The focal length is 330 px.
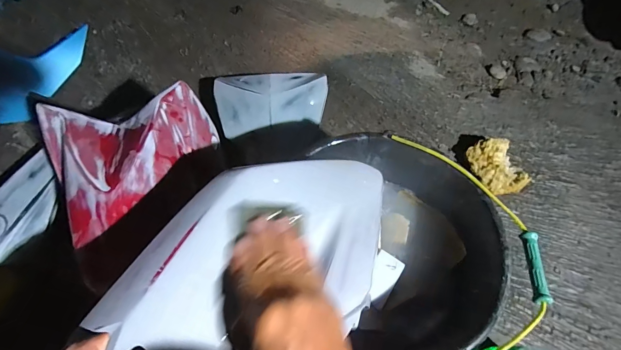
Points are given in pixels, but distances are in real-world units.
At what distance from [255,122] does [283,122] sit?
0.171ft

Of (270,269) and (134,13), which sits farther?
(134,13)

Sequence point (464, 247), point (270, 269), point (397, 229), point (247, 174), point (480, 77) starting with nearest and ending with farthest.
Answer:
point (270, 269) < point (247, 174) < point (464, 247) < point (397, 229) < point (480, 77)

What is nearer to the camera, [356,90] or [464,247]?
[464,247]

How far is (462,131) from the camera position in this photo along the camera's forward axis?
70.9cm

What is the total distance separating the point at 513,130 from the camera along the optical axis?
0.71 m

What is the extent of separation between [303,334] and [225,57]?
739mm

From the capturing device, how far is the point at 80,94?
76.3 cm

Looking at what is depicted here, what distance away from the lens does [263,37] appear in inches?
33.79

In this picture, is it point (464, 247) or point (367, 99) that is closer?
point (464, 247)

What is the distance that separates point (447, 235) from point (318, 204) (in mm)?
206

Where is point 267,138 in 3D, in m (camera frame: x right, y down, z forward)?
(-0.083, -0.069, 0.639)

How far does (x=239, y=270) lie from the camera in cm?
29.5

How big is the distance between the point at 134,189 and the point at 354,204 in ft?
0.91

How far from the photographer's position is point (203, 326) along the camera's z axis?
28.9 cm

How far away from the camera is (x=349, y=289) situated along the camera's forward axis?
344 mm

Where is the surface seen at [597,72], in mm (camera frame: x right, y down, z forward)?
(752, -269, 872)

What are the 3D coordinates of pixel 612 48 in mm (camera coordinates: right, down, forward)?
(828, -348, 916)

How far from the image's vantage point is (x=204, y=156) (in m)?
0.52

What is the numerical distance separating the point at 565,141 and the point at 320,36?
611 mm

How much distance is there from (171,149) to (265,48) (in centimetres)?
47.7

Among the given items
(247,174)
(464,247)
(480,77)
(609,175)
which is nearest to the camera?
(247,174)

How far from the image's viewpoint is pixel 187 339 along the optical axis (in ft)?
0.93
